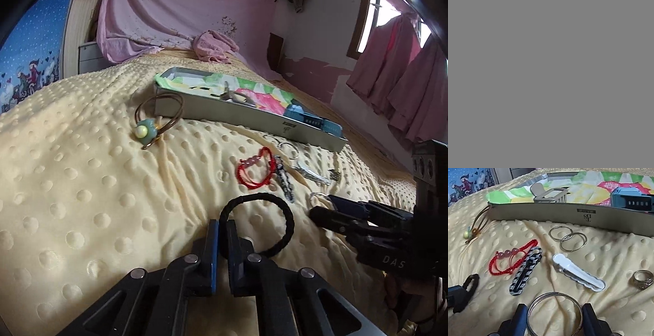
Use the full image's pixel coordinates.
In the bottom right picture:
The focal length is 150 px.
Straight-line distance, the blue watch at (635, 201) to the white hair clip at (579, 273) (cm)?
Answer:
11.6 centimetres
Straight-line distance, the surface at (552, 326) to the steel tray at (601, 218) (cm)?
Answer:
13.2 centimetres
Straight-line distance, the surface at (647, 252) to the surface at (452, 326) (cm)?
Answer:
20.8 centimetres
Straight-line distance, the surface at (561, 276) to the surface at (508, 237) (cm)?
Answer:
9.9 centimetres
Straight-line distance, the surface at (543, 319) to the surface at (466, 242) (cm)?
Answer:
18.4 centimetres
